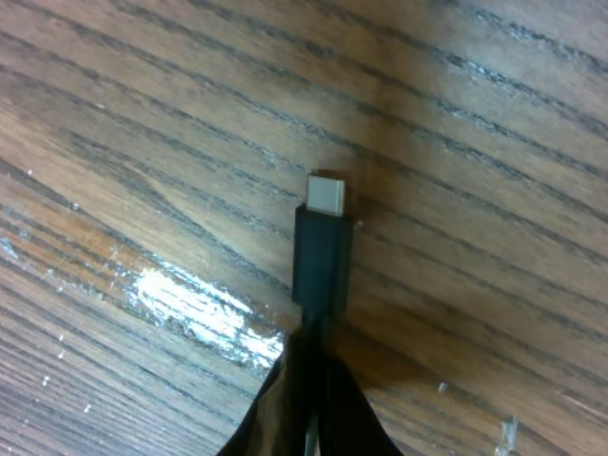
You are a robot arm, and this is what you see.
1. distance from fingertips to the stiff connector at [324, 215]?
1.5in
